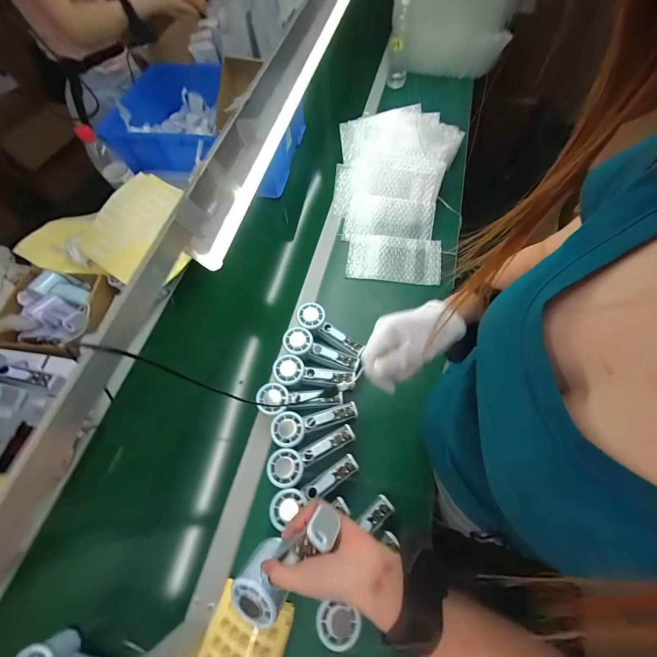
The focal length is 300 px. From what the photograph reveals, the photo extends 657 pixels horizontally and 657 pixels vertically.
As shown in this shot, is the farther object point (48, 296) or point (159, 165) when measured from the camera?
point (159, 165)

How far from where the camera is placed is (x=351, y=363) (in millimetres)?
580

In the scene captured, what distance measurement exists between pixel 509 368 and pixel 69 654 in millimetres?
700

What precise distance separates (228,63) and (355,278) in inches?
28.15

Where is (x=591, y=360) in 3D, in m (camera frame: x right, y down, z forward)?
(0.165, 0.020, 0.187)

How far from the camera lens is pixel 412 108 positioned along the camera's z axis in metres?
0.772

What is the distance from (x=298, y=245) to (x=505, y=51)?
3.200ft

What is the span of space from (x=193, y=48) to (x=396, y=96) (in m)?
0.703

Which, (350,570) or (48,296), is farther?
(48,296)

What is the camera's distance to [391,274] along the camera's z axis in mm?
688

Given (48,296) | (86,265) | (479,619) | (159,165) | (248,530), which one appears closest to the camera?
(479,619)

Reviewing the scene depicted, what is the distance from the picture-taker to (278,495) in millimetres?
463

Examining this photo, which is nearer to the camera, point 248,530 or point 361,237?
point 248,530

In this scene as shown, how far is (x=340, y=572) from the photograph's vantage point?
0.854 feet

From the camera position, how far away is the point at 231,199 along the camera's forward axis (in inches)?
12.06

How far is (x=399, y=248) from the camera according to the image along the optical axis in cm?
71.4

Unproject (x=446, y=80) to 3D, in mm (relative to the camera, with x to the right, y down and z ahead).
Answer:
(420, -882, 1057)

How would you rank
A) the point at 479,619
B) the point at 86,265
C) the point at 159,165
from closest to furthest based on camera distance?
the point at 479,619 → the point at 86,265 → the point at 159,165

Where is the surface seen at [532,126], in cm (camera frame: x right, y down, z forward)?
(74.5, -73.6, 108.5)

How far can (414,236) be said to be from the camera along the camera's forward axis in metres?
0.728

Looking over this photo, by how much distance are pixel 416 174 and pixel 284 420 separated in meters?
0.637

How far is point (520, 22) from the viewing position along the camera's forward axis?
893mm

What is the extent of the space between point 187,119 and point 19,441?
0.946 meters
